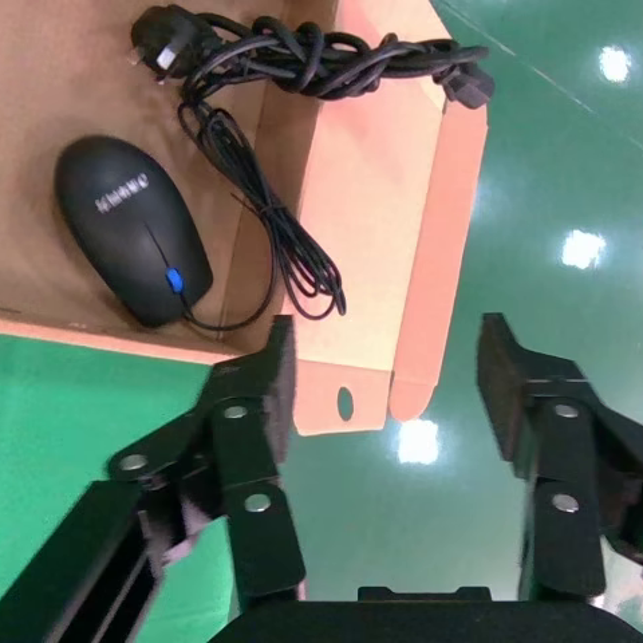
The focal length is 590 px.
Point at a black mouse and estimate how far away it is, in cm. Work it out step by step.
Position in the image: (125, 210)
Edge pixels: (78, 140), (187, 308)
Size in the image = sqrt((187 - 78)**2 + (308 - 140)**2) = 200 px
Real size ~ 10.4 cm
Depth = focal length * real size / size in the image = 590 * 10.4 / 200 = 30.7 cm
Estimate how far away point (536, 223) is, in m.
0.590
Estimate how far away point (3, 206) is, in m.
0.289
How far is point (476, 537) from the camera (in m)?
0.571
